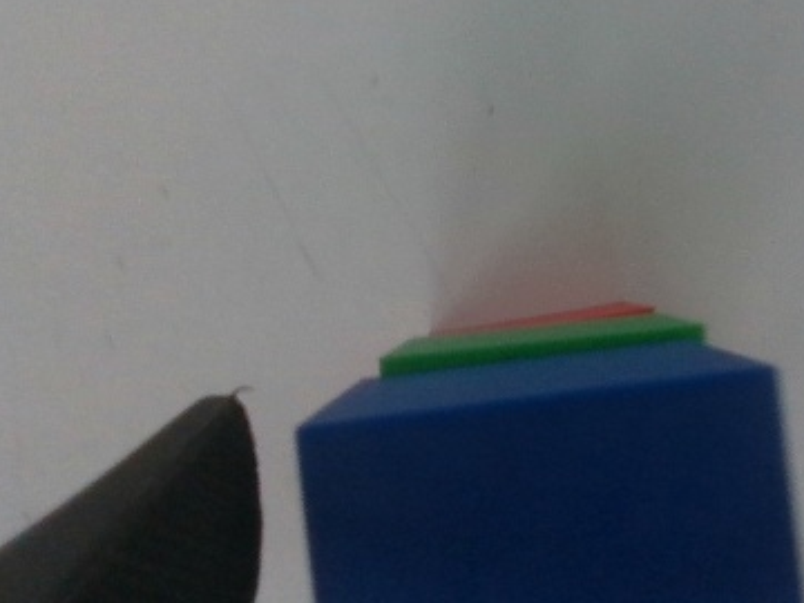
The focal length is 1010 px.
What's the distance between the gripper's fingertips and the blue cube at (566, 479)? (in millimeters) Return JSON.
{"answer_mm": 8}
